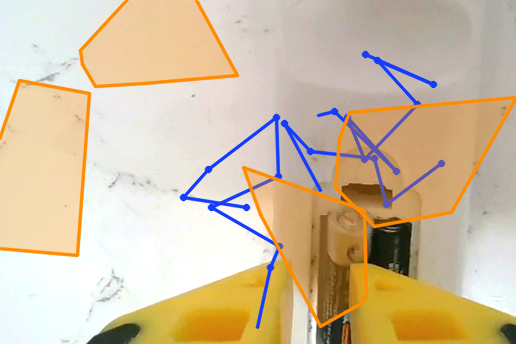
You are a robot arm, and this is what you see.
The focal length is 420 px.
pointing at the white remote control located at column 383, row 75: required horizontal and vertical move right: 14 millimetres / up: 42 millimetres
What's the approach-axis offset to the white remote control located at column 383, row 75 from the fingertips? 20 millimetres
